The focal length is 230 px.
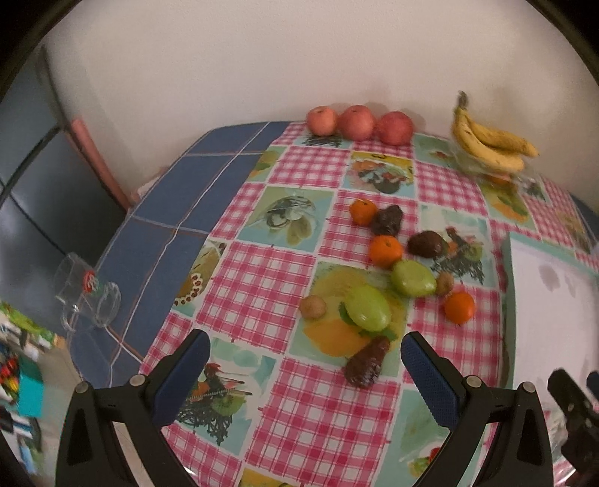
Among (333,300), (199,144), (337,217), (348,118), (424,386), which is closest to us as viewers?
(424,386)

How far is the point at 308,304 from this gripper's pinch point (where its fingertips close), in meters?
0.10

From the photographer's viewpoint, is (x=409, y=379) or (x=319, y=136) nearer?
(x=409, y=379)

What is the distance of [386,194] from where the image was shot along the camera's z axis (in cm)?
31.9

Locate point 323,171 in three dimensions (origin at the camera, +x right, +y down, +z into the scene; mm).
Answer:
(33, -155, 364)

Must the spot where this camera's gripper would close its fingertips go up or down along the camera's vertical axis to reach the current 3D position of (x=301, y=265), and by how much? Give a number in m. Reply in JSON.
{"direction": "up", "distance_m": 0.032}

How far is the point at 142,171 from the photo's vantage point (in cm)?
84.3

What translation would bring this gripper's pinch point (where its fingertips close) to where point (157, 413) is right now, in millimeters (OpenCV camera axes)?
(-49, 16, -77)

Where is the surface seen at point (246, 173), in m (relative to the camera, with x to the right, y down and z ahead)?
(-0.108, -0.171, 0.404)

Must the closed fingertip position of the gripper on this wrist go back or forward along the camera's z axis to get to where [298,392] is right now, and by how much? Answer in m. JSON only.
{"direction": "forward", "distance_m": 0.070}

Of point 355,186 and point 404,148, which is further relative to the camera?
point 404,148

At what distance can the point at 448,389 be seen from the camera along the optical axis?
6.0 centimetres

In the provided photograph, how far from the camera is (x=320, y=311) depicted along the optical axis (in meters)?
0.23

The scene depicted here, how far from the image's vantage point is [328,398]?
7.63 inches

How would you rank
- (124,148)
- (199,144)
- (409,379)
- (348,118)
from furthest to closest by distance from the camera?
(124,148)
(199,144)
(348,118)
(409,379)

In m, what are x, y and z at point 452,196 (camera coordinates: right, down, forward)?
(0.235, -0.106, 0.299)

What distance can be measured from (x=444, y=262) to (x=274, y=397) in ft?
0.83

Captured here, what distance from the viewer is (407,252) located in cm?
26.8

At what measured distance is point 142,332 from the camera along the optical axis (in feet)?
0.84

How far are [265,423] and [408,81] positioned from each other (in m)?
0.62

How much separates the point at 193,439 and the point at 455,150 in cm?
57.1

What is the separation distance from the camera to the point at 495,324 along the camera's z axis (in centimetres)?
19.7

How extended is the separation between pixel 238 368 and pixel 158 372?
17.1 centimetres

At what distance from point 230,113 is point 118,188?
3.445 feet

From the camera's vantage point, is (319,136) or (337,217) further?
(319,136)

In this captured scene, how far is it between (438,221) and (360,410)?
0.26 meters

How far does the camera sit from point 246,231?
32.2cm
